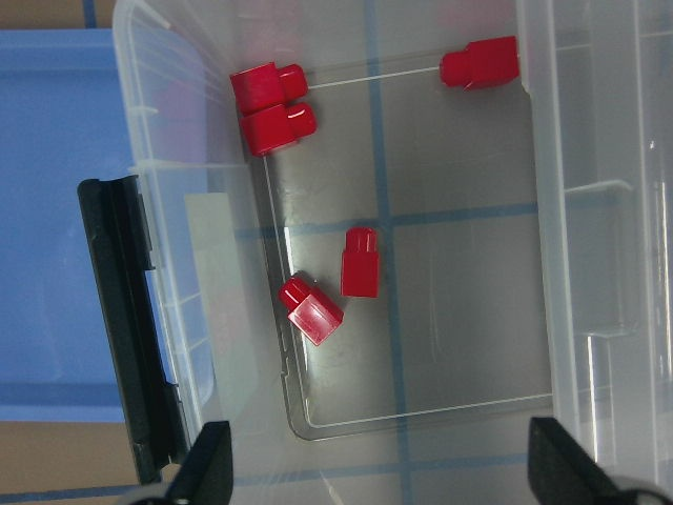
The span of the red block at column 359, row 258 from edge to edge is 0.030 m.
Judging from the image, the red block at column 359, row 258 is about 0.057 m long.
In camera coordinates, the red block at column 359, row 258 has a depth of 0.398 m.
